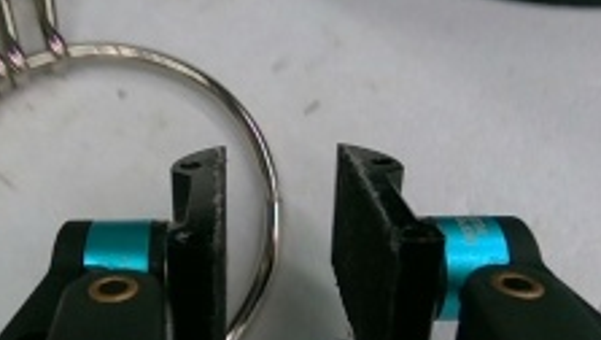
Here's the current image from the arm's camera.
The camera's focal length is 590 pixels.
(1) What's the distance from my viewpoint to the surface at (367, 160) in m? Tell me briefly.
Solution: Looks like 0.092 meters.
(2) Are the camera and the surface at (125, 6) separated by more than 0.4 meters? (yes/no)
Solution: no
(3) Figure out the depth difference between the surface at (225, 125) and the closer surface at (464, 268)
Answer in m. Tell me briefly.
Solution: Looks like 0.059 meters.
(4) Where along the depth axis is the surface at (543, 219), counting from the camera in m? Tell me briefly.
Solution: It's roughly 0.122 meters from the lens.
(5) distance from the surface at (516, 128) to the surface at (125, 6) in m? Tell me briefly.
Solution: I get 0.100 meters.
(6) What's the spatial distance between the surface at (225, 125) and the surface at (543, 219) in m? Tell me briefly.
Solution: The distance is about 0.069 meters.
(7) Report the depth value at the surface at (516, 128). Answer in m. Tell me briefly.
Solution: Roughly 0.135 meters.
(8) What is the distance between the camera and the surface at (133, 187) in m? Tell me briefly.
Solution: Around 0.121 meters.
